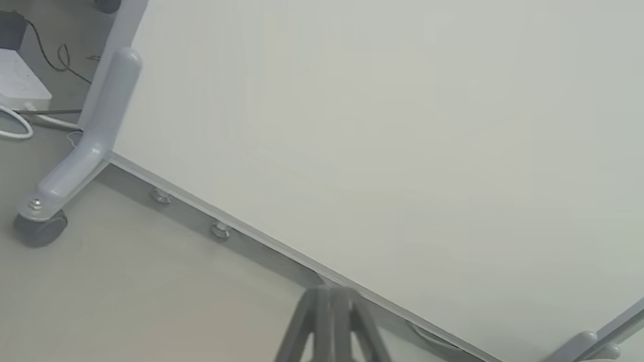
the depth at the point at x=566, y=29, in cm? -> 62.9 centimetres
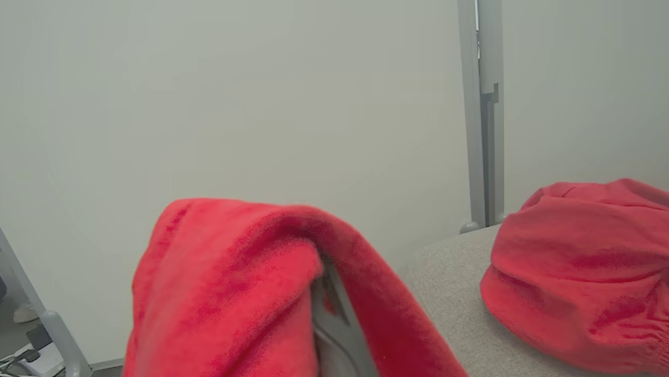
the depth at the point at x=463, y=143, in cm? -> 75.3 centimetres
